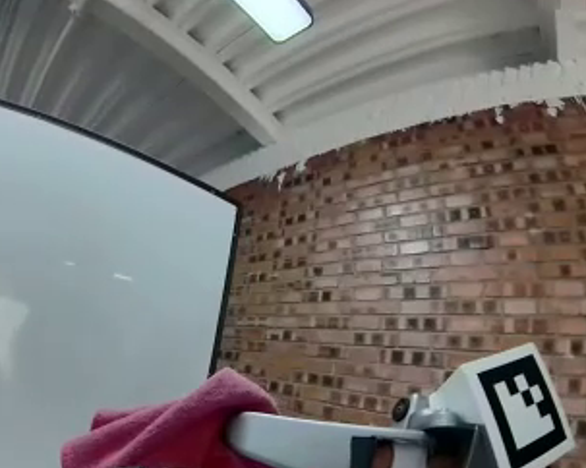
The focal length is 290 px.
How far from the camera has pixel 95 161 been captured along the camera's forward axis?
570 millimetres

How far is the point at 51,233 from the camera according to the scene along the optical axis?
0.443 meters

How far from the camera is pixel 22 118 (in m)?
0.465

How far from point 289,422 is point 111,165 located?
0.666 metres

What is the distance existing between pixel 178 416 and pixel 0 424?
1.594 feet

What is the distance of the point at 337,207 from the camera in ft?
5.002

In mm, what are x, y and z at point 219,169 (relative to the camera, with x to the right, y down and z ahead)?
(-503, -484, 2168)

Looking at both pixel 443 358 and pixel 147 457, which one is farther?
pixel 443 358

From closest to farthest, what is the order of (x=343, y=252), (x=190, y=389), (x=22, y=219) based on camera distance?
(x=22, y=219) < (x=190, y=389) < (x=343, y=252)

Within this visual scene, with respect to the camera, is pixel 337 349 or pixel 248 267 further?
pixel 248 267

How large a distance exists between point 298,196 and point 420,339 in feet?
3.048

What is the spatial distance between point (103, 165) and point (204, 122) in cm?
157.2

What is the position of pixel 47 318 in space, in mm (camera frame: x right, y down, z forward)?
(-432, 129, 386)

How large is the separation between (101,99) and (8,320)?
1.903 meters

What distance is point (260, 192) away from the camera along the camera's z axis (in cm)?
184.0

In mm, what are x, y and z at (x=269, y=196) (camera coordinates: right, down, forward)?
(-128, -218, 1786)

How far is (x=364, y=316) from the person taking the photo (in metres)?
1.214

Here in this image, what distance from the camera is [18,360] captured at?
12.49 inches

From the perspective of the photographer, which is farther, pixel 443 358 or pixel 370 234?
pixel 370 234

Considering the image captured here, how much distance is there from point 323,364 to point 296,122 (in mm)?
1553

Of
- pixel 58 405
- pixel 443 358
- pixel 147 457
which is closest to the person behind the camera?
pixel 147 457

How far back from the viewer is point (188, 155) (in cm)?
229.9

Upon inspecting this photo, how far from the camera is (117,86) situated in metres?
1.652
